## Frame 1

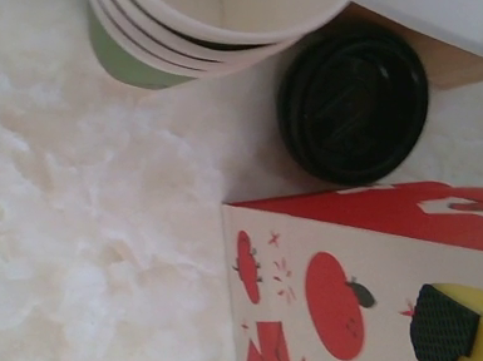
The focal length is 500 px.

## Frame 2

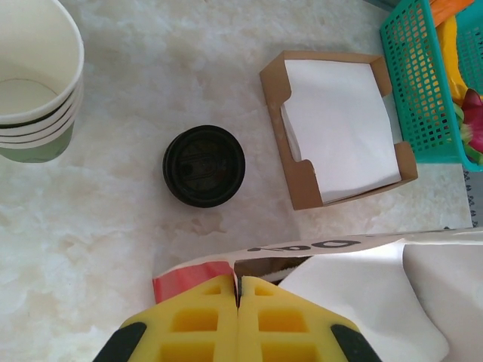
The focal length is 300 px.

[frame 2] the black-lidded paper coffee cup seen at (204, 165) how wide 9.4 cm
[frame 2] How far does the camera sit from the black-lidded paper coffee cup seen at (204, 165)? 33.8 cm
